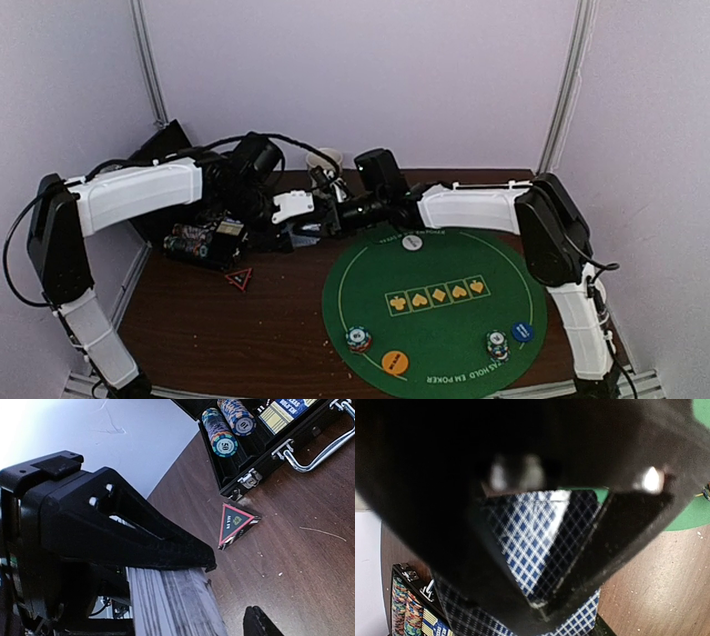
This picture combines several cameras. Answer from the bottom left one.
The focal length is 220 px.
- Does the small triangular marker near (237,523) lie on the left-hand or right-hand side of the gripper?
= right
- Sideways adjustment for the open black chip case near (292,419) in cm? Use signs: + is right.
= +11.7
- Based on the wrist camera, what up or down move of the end effector aligns it with the open black chip case near (292,419) in cm? Count down as positive.
= -8.4
